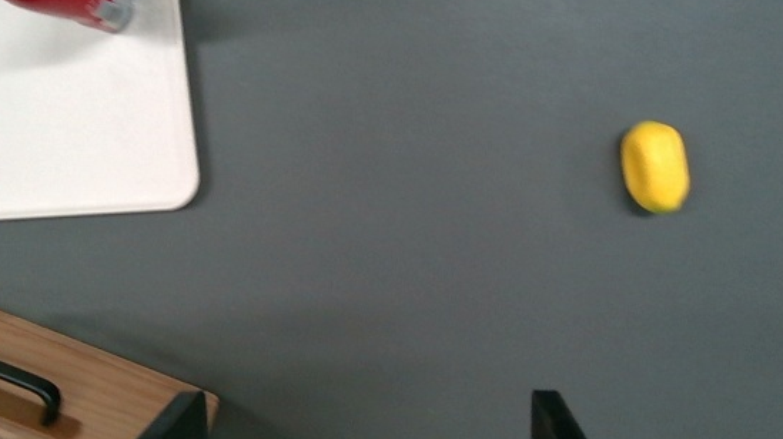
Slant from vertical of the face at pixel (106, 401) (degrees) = 4
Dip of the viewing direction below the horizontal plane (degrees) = 80
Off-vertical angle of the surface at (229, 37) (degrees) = 90
